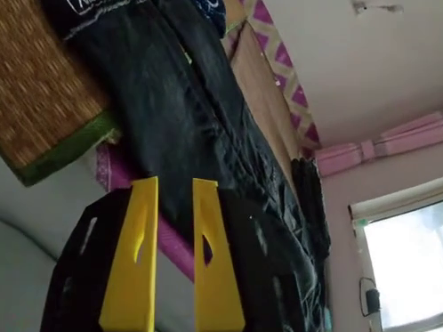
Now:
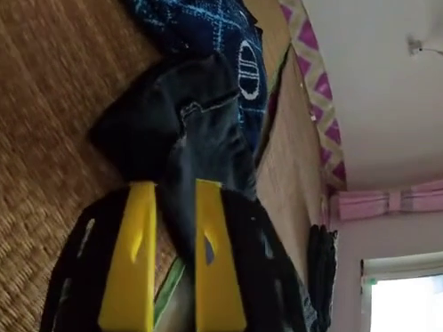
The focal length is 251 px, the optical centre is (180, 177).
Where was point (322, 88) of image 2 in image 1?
[282, 58]
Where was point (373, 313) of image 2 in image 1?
[370, 251]
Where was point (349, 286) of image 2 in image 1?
[342, 230]
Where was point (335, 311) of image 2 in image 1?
[334, 250]
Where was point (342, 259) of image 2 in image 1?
[329, 208]
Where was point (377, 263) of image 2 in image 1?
[364, 206]
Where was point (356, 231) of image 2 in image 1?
[338, 182]
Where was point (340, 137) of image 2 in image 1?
[306, 100]
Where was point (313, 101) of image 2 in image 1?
[275, 70]
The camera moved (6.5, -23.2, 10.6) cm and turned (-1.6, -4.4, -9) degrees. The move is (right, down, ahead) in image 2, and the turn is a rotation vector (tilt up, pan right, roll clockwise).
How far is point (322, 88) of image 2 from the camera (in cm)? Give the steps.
Same point in image 1: (282, 58)
Lens distortion: too large to triangulate
Depth by eye ≈ 177.9 cm
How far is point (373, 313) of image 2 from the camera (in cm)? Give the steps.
Same point in image 1: (370, 251)
Lens distortion: too large to triangulate
Depth by eye ≈ 138.2 cm
